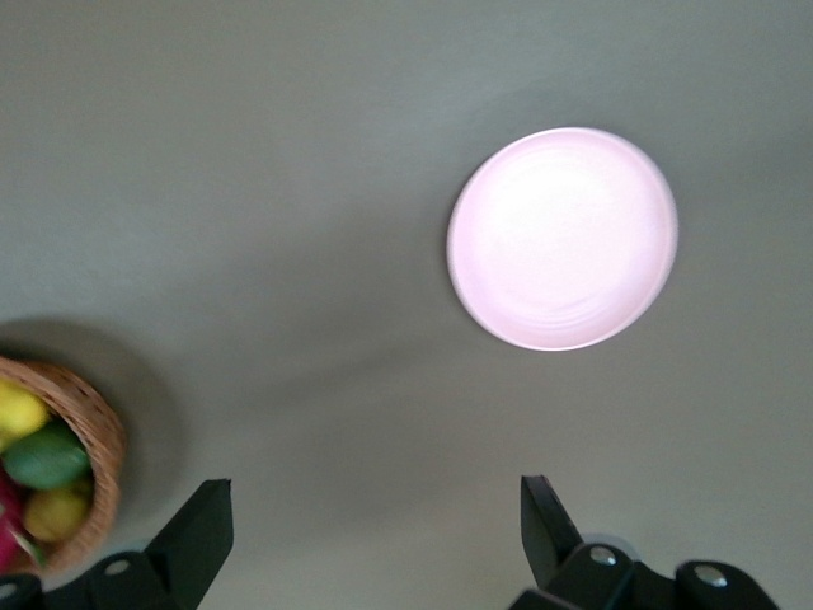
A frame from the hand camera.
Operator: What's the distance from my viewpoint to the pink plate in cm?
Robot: about 44.6 centimetres
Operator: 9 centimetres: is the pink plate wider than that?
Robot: yes
